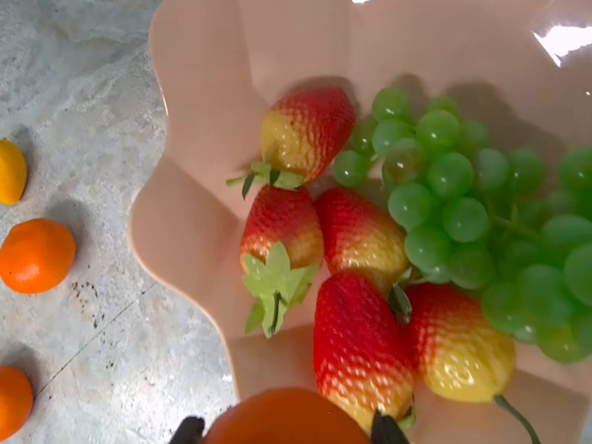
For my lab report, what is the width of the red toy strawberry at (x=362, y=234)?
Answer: About 1.9 inches
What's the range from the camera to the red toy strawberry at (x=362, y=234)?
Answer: About 7.5 inches
